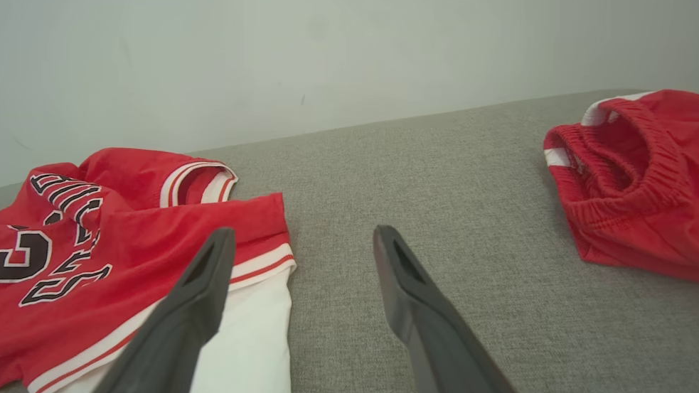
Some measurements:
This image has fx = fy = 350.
**distance from camera to the shorts located at (664, 180)?**
6.6in

**How far away does the spot at (397, 377) sit from the point where this was shot?**
6.4in

**Tell which is farther away: the spot at (496, 207) or the spot at (446, 138).**
the spot at (446, 138)

**Tell me how far into the scene the spot at (423, 288) sits, measured from the camera.**
3.3in

**Guess how far the garment located at (39, 281) is from the lens.**
8.9in

**Is the spot at (663, 322) nearer than 3in to the camera or not? (Y/N)**
N

